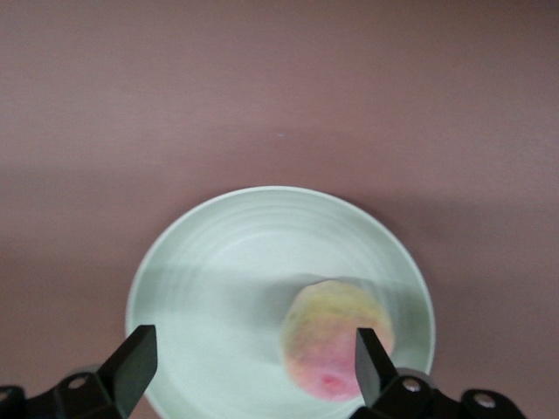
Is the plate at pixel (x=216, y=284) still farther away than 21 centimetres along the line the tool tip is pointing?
no
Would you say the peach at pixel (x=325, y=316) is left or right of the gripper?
right
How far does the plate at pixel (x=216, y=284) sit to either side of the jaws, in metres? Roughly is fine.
0.04 metres to the left
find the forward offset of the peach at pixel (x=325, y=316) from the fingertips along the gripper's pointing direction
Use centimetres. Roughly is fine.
4 centimetres
